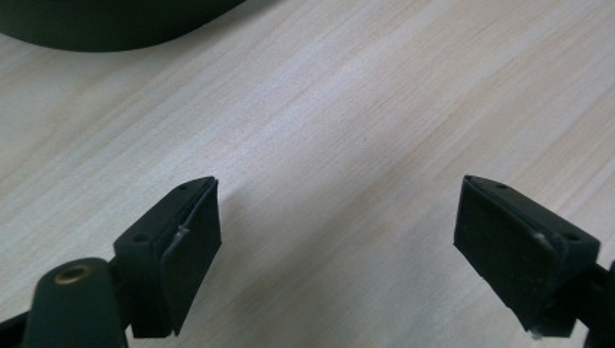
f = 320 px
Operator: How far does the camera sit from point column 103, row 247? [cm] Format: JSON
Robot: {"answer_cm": 11.0}
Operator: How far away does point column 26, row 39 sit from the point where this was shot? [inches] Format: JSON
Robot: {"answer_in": 4.5}
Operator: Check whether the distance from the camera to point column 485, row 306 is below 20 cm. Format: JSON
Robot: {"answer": true}
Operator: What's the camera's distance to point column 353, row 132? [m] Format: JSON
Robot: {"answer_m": 0.127}
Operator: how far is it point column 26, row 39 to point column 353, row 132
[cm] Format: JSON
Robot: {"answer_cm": 12.5}
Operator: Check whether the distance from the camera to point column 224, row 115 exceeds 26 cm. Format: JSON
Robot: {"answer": false}
